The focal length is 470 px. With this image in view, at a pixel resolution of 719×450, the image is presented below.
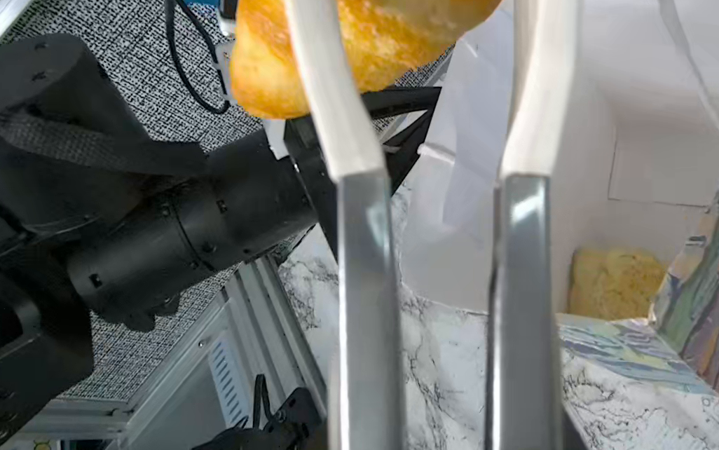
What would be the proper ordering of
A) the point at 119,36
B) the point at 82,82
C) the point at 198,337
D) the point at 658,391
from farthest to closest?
1. the point at 198,337
2. the point at 119,36
3. the point at 658,391
4. the point at 82,82

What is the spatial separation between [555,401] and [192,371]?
743 mm

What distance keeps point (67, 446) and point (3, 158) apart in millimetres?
720

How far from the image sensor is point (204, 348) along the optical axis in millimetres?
743

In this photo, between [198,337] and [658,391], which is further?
[198,337]

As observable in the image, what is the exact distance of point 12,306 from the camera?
0.767 feet

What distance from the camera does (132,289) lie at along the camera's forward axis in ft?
0.828

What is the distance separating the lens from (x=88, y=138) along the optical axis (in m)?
0.196

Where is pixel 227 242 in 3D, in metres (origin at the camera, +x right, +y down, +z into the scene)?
(-0.061, 0.005, 0.253)

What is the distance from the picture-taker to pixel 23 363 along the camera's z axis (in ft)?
0.783

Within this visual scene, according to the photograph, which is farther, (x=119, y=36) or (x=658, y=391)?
(x=119, y=36)

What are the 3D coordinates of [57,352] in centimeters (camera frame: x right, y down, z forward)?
(-12.4, 4.7, 24.3)

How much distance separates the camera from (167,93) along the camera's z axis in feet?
1.853

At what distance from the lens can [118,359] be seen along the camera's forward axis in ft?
2.494

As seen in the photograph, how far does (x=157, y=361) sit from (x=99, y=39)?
1.494 ft

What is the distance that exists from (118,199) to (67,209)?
0.67 inches

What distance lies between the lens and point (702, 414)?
0.341m

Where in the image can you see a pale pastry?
(616,284)

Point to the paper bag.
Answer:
(637,94)
